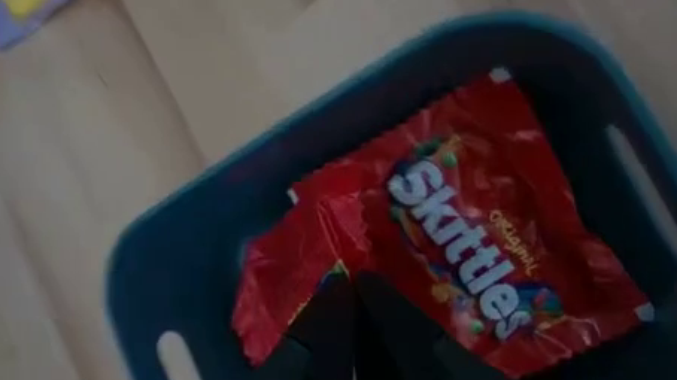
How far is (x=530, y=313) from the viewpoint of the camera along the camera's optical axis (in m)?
0.135

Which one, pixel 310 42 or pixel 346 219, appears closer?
pixel 346 219

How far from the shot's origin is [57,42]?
0.234 meters

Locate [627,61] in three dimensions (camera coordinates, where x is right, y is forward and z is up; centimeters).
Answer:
(8.1, 14.7, 3.6)

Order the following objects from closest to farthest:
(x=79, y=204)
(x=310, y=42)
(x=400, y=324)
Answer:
(x=400, y=324) → (x=310, y=42) → (x=79, y=204)

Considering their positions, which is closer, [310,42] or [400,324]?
[400,324]

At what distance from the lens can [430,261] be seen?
13.7 cm

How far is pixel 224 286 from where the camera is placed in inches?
7.04

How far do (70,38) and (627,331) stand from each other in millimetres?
256

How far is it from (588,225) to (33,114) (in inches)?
10.19

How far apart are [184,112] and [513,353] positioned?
15.6 cm

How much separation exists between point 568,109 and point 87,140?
20.8 cm

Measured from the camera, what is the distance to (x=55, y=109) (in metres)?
0.238

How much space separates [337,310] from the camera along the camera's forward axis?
8.3cm

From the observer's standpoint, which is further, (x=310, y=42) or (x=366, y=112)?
(x=310, y=42)

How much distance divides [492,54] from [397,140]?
3.3 cm

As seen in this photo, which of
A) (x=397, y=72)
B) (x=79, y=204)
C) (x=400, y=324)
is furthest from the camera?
(x=79, y=204)

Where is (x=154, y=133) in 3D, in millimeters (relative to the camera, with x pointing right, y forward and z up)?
(-84, 214, 26)

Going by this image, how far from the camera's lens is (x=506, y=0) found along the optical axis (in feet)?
0.517

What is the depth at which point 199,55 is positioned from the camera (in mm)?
202

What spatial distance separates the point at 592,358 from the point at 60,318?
0.248 metres

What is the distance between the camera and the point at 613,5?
0.147 metres

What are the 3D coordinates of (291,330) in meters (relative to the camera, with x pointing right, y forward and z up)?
(-0.007, 0.075, -0.022)
